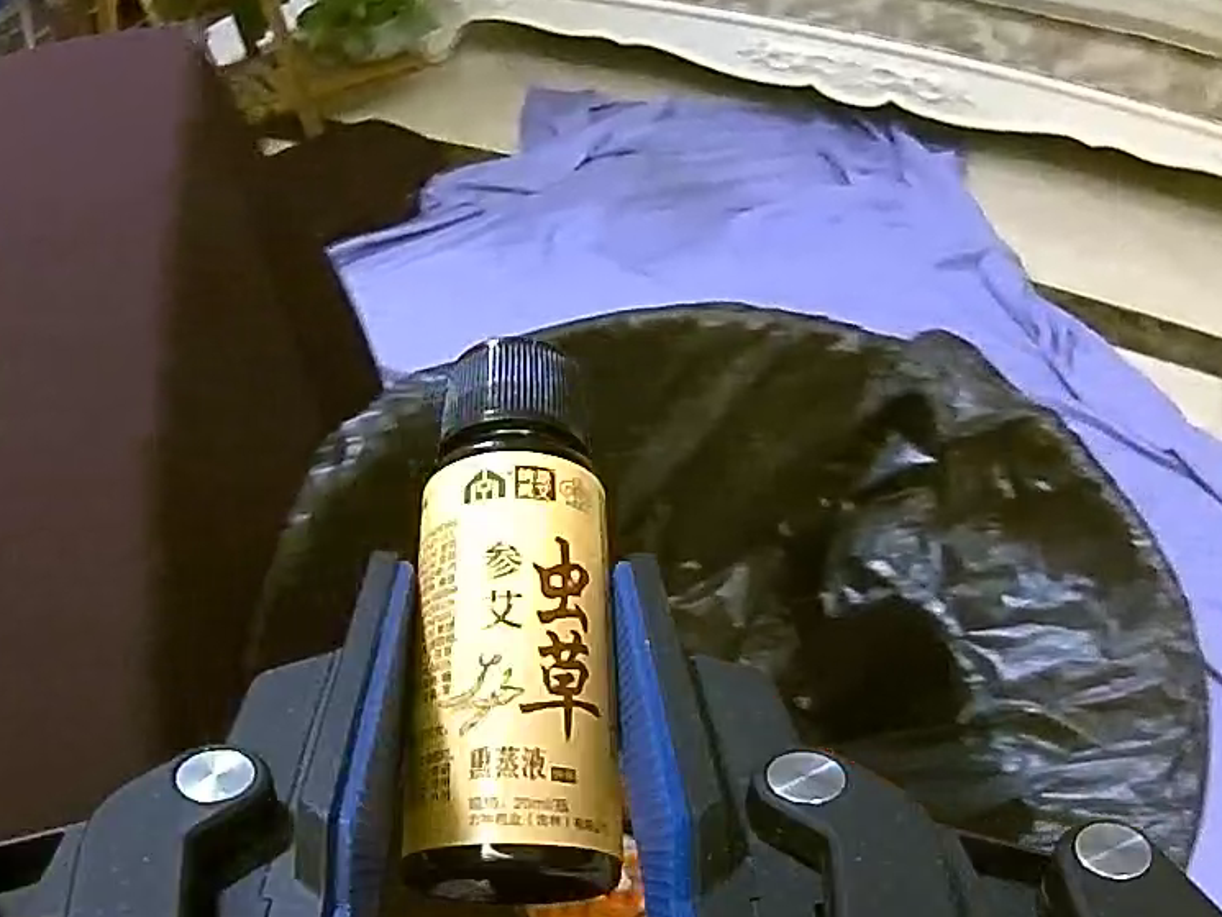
[request] Need to know the nearer one: the purple sheet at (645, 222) or the brown bottle.
Options: the purple sheet | the brown bottle
[reply] the brown bottle
[request] Does the brown bottle fit in 0.009 m of space side to side?
Options: Yes | No
[reply] No
[request] please estimate depth for the black trash bag
Options: 0.55 m | 0.34 m
[reply] 0.34 m
